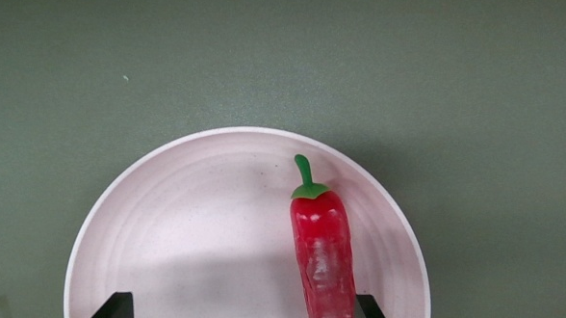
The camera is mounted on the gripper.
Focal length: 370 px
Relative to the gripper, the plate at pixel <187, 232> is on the left.
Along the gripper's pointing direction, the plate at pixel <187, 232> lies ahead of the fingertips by 5.8 centimeters.
